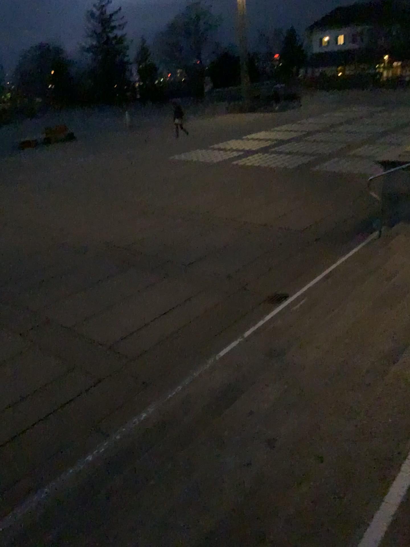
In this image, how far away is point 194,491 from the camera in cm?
230

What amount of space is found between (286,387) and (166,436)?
0.88 meters

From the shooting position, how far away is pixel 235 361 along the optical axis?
3.93m

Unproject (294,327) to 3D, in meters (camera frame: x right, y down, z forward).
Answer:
(0.82, 0.54, 4.14)

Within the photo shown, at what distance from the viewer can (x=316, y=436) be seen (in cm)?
231

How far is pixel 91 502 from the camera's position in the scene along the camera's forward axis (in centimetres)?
262

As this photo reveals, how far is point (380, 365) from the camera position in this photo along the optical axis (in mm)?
2725

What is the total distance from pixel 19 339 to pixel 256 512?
12.4 ft

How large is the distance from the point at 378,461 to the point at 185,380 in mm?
2263

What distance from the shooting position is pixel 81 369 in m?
4.47

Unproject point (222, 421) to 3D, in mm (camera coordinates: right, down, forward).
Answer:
(116, 986, 2924)

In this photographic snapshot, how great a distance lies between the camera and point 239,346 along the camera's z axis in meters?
4.26

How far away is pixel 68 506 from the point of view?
2693 millimetres

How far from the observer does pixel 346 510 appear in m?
1.76

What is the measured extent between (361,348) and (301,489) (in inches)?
54.3

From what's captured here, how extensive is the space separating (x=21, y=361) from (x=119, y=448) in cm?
196

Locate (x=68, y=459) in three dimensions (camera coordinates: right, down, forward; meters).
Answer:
(-0.99, 1.41, 3.33)
